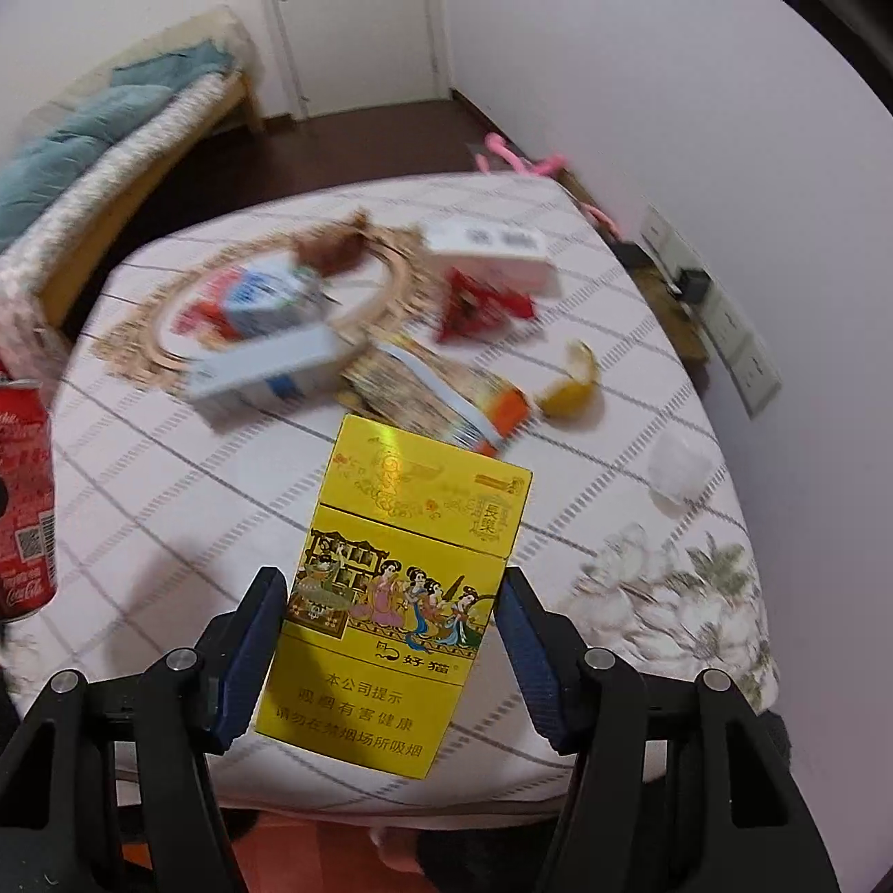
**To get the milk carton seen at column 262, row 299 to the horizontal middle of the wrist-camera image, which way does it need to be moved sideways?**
Right

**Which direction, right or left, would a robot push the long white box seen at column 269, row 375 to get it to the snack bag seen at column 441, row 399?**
Right

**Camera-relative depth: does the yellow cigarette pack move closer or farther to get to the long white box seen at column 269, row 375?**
Farther

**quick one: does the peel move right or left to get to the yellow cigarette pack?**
Left

